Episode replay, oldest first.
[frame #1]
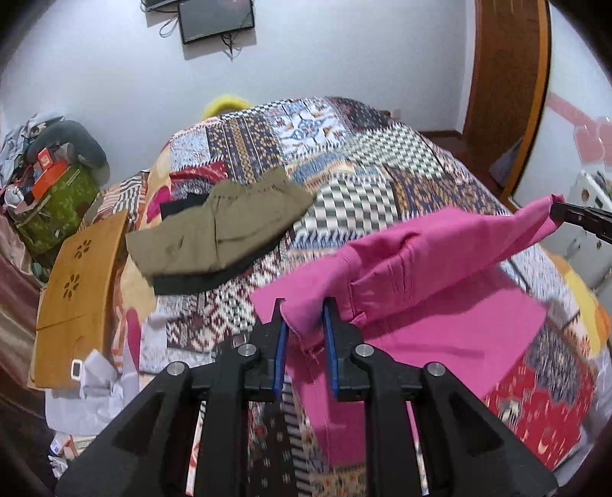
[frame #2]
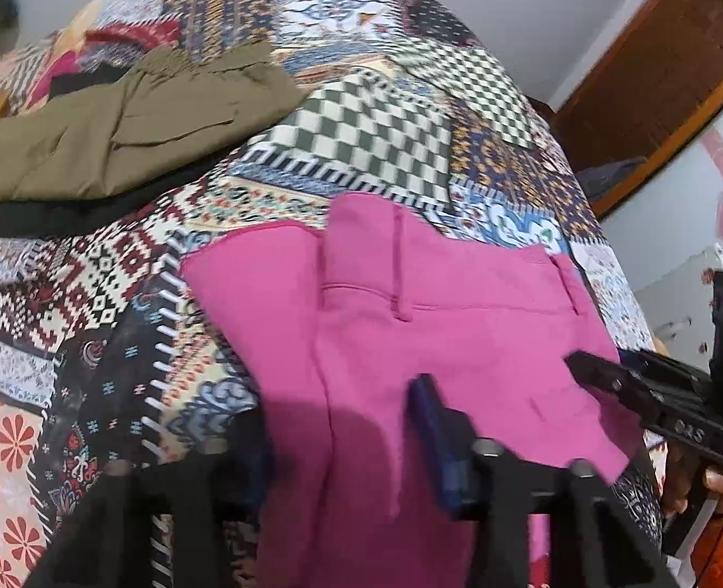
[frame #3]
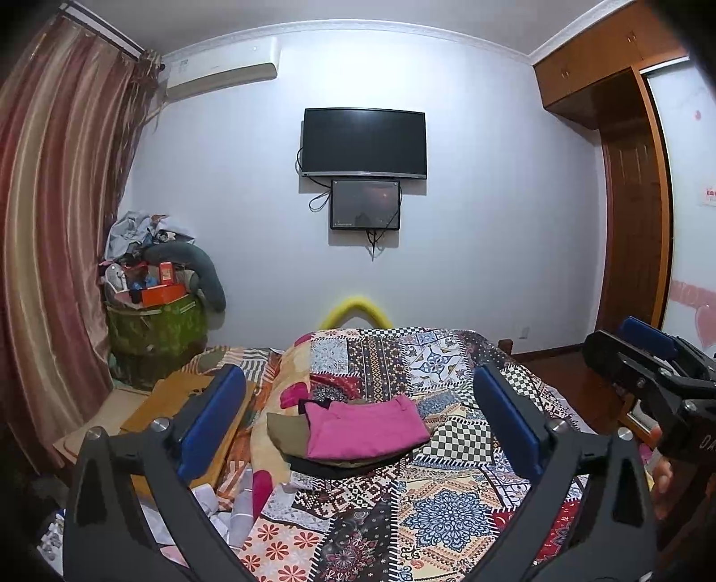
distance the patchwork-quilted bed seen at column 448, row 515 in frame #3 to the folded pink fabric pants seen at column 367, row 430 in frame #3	28.3 cm
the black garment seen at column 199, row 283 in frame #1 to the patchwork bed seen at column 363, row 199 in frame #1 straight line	29.5 cm
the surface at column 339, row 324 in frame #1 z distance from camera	9.3 cm
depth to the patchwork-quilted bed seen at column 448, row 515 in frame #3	28.2 cm
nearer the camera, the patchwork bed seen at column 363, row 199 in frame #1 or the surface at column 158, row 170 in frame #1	the patchwork bed seen at column 363, row 199 in frame #1
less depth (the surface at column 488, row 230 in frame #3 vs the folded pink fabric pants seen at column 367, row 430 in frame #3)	the folded pink fabric pants seen at column 367, row 430 in frame #3
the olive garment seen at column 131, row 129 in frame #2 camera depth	22.4 cm
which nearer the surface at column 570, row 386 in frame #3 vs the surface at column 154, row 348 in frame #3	the surface at column 154, row 348 in frame #3
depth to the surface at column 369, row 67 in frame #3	138.4 cm
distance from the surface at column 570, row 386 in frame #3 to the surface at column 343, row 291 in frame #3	175.4 cm
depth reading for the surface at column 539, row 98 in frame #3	143.9 cm
